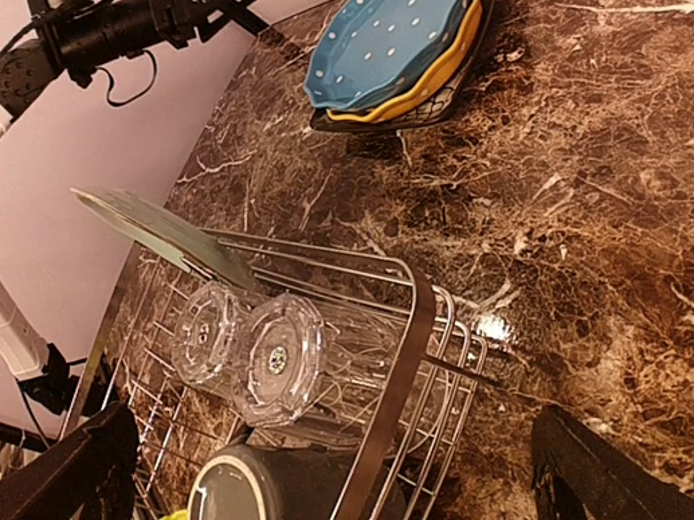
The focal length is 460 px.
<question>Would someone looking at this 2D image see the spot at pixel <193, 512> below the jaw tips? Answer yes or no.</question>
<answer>yes</answer>
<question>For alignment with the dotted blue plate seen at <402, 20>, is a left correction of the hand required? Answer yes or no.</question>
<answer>no</answer>
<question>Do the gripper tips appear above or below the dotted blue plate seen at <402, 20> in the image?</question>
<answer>below</answer>
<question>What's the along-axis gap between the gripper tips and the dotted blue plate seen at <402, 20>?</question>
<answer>37.0 cm</answer>
